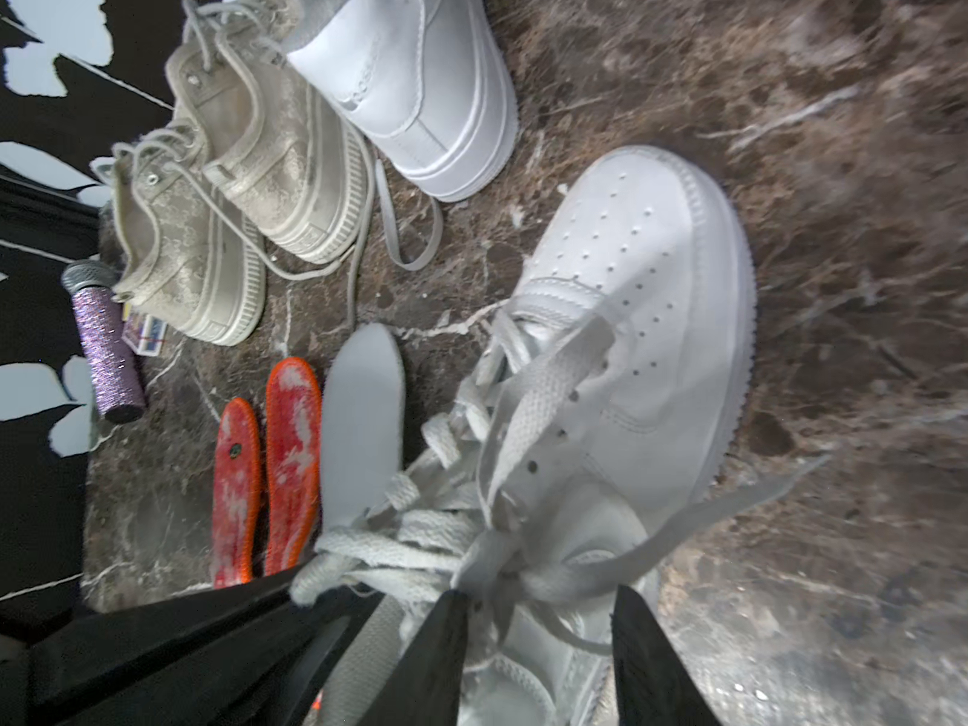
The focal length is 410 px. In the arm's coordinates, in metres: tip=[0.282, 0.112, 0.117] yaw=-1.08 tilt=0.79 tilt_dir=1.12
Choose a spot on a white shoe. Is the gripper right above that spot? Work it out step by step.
White shoe: at (570, 457)
Going straight down, the gripper lands at: (656, 524)
Error right in the picture: about -0.009 m
Error up in the picture: about 0.031 m
Picture right, in the arm's axes = (cos(yaw), sin(yaw)) = (cos(-1.08), sin(-1.08)) = (0.471, -0.882)
Picture up, in the arm's axes = (-sin(yaw), cos(yaw)) = (0.882, 0.471)
Move = error right * picture right + error up * picture up = -0.009 * (0.471, -0.882) + 0.031 * (0.882, 0.471) = (0.023, 0.023) m
Goal = tip + move = (0.282, 0.112) + (0.023, 0.023) = (0.305, 0.135) m
Length of the move = sqrt(0.023^2 + 0.023^2) = 0.033 m
Lined up (within 0.02 m)? 0.033 >= 0.02, so no
